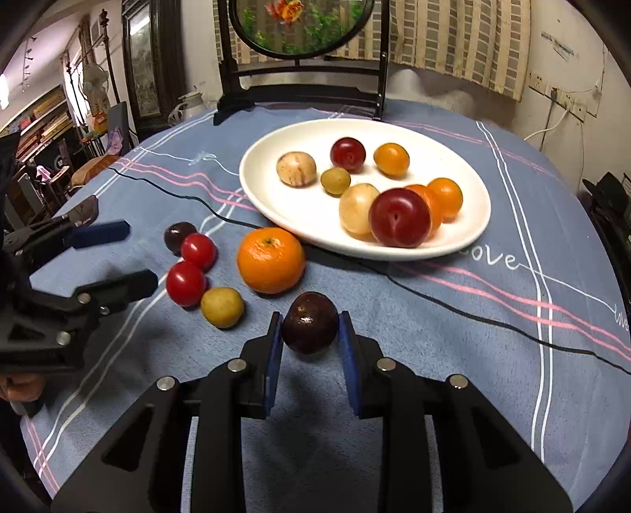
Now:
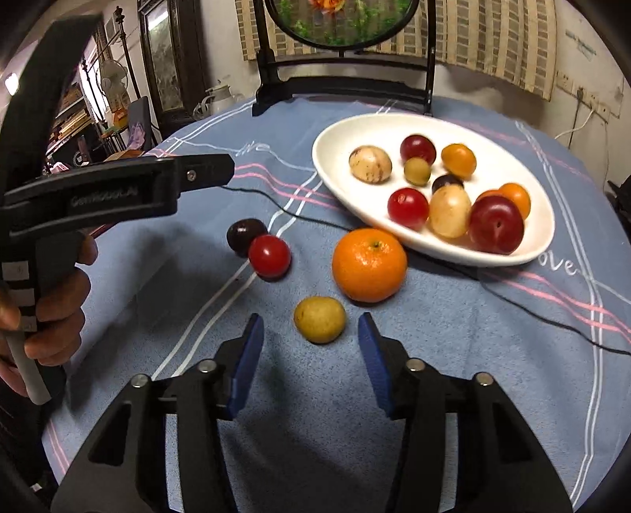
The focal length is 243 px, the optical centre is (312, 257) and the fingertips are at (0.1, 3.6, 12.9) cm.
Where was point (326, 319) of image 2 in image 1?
[220, 306]
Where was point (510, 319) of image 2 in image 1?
[422, 313]
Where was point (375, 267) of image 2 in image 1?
[264, 261]
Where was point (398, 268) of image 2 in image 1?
[289, 262]
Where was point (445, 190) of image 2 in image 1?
[353, 187]
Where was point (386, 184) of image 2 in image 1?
[311, 187]
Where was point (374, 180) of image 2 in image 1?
[298, 183]
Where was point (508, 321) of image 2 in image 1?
[416, 315]
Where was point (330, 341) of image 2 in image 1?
[231, 326]
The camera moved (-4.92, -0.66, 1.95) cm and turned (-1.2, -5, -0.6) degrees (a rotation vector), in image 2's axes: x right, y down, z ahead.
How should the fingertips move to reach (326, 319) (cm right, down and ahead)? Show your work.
In image 1: (220, 306)
Lens distortion: small
With the camera's turn undone = (220, 306) rotated by (1.2, 5, 0.6) degrees = (243, 299)
Shift in x = 243 - 326 = -83 px
Pixels from centre = 243 - 312 = -69 px
Depth = (focal length × move right - pixels from centre × move ahead) / shift = (243 × (-4.92) - (-69) × 1.95) / (-83) = (-1195.56 - (-134.55)) / (-83) = -1061.01 / (-83) = 12.8 cm
Right of the camera = (x - centre x) × depth / focal length = (326 - 312) × 12.8 / 243 = 0.7 cm
Down from the camera = (y - centre y) × depth / focal length = (319 - 257) × 12.8 / 243 = 3.3 cm
From the fingertips = (right, down, depth) - fingertips = (0.7, 3.3, 12.8) - (0.1, 3.6, 12.9) = (0.6, -0.3, -0.1) cm
Would closing now pinch that exact spot? yes
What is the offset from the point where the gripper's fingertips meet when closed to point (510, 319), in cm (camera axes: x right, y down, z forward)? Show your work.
In image 1: (422, 313)
Lens distortion: too large to triangulate
Estimated depth ≈ 11.7 cm
Right of the camera ≈ 13.2 cm
Down from the camera ≈ 4.1 cm
From the fingertips = (right, down, depth) - fingertips = (13.2, 4.1, 11.7) - (0.1, 3.6, 12.9) = (13.1, 0.5, -1.2) cm
Would closing now pinch that exact spot? no
